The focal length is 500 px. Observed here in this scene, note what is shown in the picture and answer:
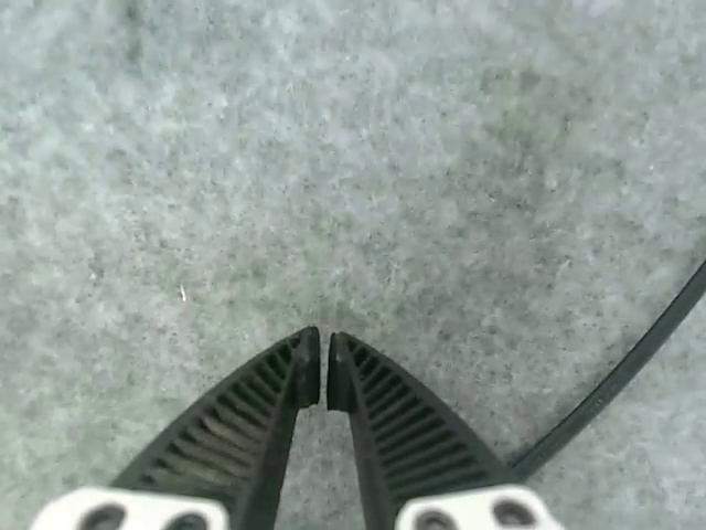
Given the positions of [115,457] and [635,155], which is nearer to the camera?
[115,457]

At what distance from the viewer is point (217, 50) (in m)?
0.139

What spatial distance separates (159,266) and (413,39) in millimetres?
97

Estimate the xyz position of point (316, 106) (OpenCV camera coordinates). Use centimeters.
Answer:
(-1.4, -4.5, 14.1)

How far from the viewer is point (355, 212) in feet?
0.460

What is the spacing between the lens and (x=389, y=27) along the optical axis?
0.479ft

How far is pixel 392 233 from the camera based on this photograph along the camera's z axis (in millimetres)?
141

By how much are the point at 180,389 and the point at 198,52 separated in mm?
92

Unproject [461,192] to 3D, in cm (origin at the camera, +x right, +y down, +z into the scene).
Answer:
(2.8, -2.1, 14.5)

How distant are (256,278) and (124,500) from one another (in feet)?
0.233

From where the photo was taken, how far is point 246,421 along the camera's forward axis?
0.095 metres

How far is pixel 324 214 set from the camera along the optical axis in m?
0.139

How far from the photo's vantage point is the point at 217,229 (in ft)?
0.445

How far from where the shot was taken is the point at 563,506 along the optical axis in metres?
0.141

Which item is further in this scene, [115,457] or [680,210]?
[680,210]

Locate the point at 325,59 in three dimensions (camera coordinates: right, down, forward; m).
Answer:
(-0.011, -0.059, 0.143)

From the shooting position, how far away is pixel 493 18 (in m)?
0.150

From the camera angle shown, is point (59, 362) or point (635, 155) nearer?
point (59, 362)

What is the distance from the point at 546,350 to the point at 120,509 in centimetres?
11.5

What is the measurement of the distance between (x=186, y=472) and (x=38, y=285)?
0.255 ft

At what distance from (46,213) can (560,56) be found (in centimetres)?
15.3
